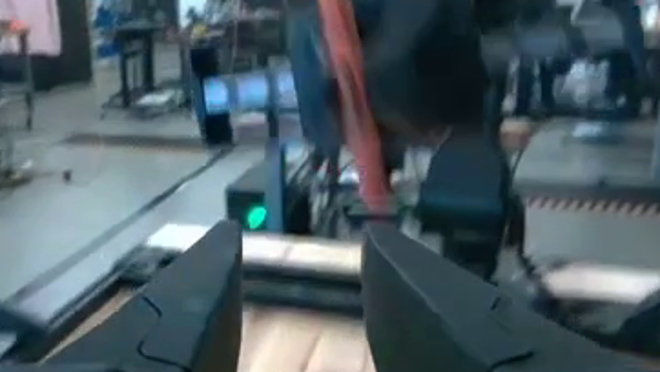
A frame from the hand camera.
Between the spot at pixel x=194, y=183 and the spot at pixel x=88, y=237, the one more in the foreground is the spot at pixel x=88, y=237.
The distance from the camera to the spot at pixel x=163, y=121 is 5.6 m.
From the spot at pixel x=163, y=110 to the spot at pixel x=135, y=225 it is 2.8 m.
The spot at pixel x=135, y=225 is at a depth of 3.2 m.
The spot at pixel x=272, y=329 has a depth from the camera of 0.6 m.
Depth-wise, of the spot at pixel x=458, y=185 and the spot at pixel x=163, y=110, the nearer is the spot at pixel x=458, y=185.
